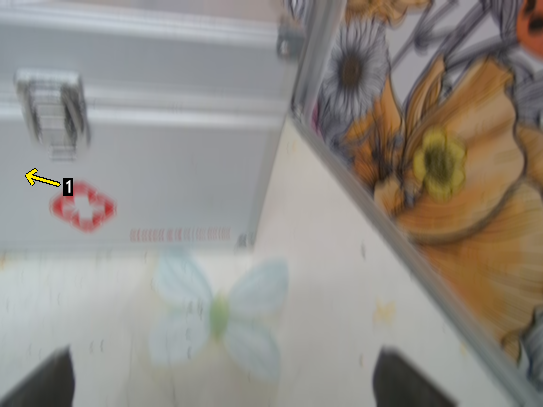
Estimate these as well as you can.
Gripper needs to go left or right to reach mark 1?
Left.
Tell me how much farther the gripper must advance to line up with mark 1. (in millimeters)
Approx. 111 millimetres.
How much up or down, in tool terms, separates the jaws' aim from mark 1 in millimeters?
10 millimetres up.
